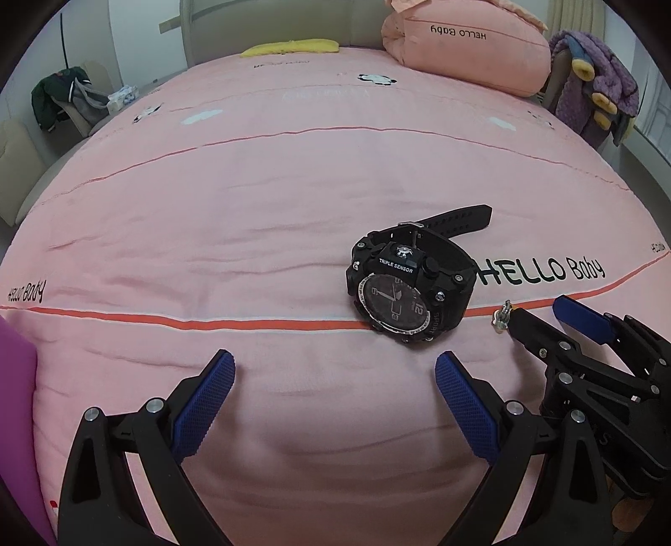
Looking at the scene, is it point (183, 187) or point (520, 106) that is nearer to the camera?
point (183, 187)

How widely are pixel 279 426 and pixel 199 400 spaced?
1.76 inches

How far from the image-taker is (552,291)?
148mm

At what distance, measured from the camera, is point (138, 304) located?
0.136 m

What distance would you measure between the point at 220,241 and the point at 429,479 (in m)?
0.192

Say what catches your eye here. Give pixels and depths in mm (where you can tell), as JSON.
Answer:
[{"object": "yellow cushion", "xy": [289, 47]}, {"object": "pink folded quilt", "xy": [466, 46]}, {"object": "black sport watch", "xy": [409, 290], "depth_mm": 108}, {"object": "pink bedspread", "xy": [252, 210], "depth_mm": 187}]

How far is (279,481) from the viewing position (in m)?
0.089

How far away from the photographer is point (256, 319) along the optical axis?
137 mm

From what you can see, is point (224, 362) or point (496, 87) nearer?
point (224, 362)

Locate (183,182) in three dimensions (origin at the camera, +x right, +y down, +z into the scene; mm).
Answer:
(-157, -101, 216)

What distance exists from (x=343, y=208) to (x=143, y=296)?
0.521 ft

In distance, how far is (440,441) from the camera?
0.326ft

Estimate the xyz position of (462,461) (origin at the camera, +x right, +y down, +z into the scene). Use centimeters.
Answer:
(6.2, 8.8, 9.2)

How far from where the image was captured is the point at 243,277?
0.500ft

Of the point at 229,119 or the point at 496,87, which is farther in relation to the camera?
the point at 496,87

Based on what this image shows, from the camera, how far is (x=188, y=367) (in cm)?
11.8

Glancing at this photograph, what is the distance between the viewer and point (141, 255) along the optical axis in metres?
0.161

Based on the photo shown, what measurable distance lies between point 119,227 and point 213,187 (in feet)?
0.350
